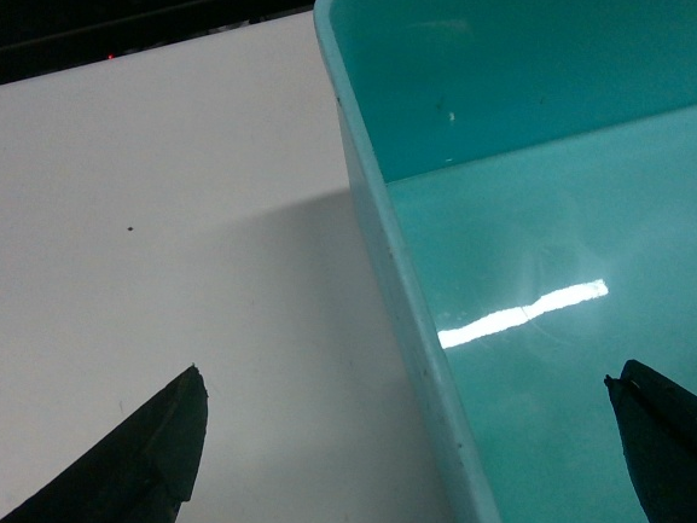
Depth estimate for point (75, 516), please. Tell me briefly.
Approximately 2.5 inches.

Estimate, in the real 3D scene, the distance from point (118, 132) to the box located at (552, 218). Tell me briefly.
About 8.0 inches.

